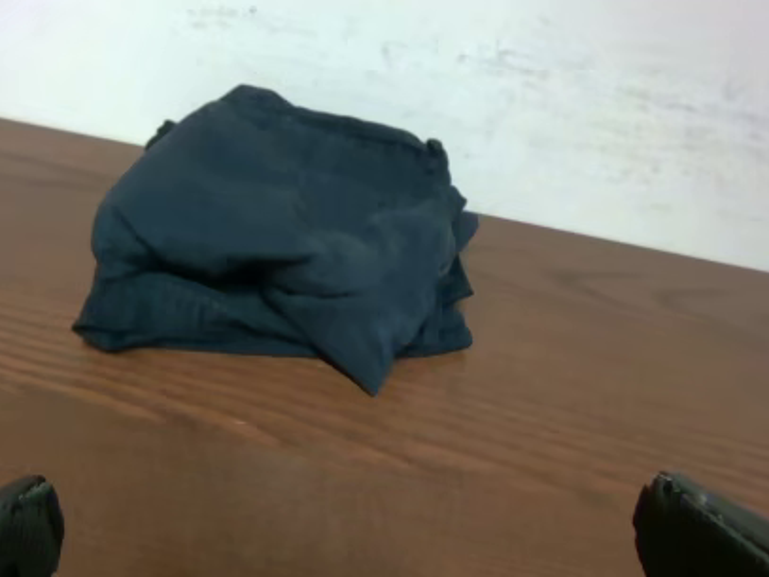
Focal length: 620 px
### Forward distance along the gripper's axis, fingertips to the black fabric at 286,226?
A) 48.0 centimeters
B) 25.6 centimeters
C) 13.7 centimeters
B

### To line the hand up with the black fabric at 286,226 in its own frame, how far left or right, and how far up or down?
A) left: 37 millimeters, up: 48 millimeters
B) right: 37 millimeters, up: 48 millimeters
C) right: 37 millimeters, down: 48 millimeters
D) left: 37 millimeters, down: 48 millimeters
D

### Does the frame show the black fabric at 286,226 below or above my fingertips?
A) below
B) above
B

